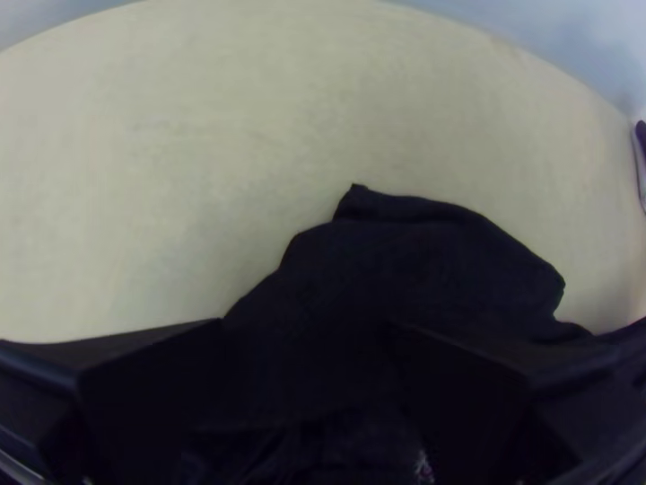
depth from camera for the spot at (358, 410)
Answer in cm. 14.6
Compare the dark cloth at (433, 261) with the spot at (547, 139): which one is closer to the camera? dark cloth at (433, 261)
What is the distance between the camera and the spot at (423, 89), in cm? 19.6
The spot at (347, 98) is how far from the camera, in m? 0.182
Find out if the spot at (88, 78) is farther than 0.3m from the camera no
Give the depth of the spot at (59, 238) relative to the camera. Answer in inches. 5.3
